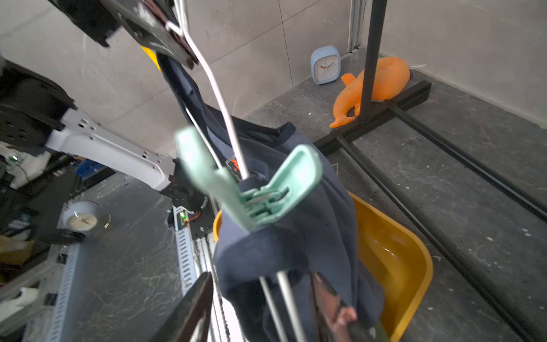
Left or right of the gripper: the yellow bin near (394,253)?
Going by the photo, right.

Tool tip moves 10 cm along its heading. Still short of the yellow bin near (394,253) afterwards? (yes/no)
yes

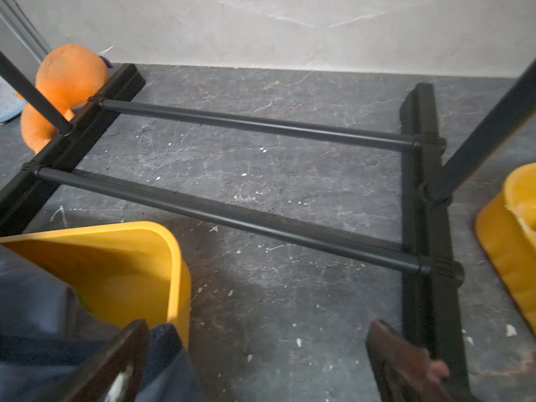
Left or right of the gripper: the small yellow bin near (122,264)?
Going by the photo, left.

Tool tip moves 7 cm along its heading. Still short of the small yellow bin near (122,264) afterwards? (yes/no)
yes

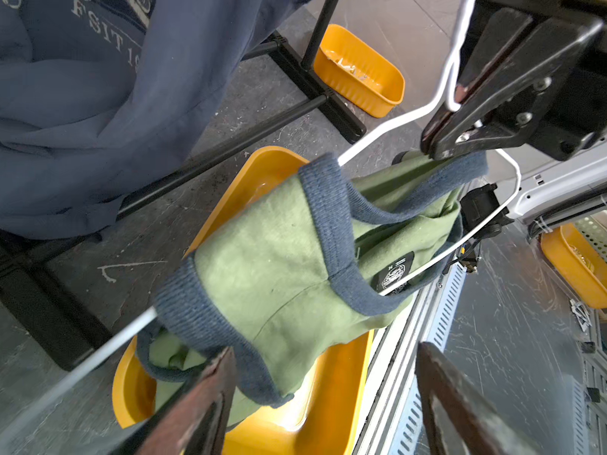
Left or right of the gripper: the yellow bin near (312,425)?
Going by the photo, left.

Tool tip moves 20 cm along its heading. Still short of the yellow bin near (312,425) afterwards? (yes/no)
no

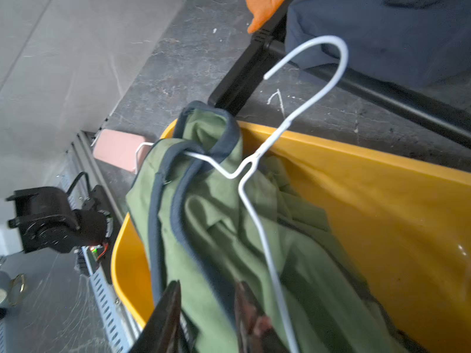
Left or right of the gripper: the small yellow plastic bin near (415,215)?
Going by the photo, right.

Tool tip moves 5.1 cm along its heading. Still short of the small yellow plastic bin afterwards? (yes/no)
yes

